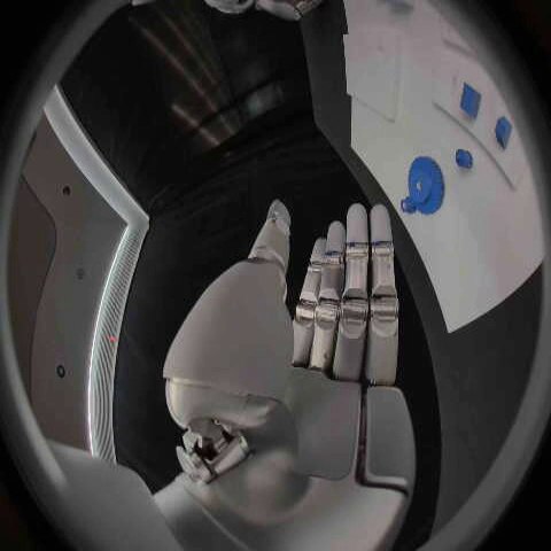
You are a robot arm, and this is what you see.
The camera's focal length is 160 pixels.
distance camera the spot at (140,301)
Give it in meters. Looks like 1.033m.
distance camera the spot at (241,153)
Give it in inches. Depth: 41.4in.
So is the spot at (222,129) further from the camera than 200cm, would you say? no
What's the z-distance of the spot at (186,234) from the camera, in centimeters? Somewhere near 103.7cm.
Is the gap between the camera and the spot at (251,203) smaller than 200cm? yes
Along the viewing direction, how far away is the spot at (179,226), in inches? About 43.1in from the camera.
